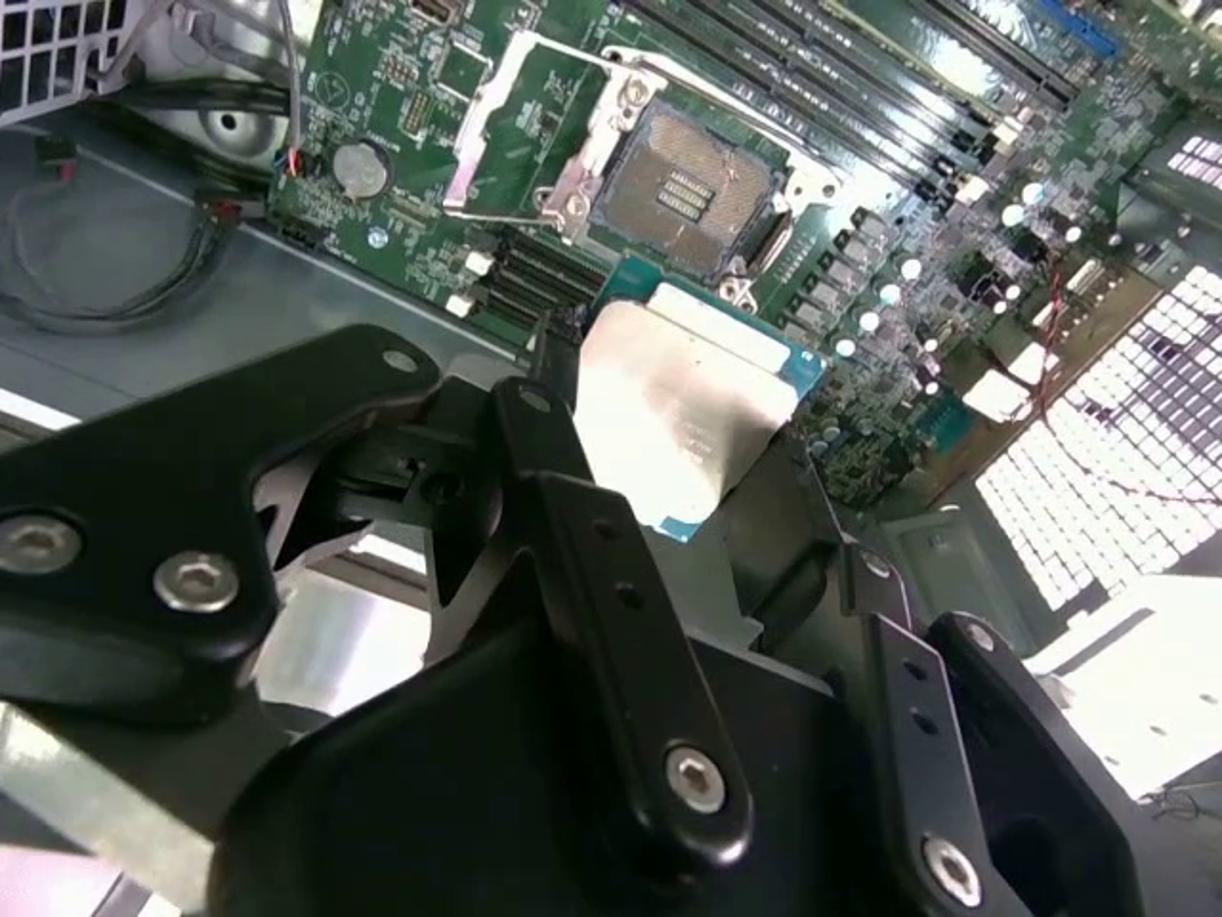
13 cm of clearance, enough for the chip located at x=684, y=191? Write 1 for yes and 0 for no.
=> 1
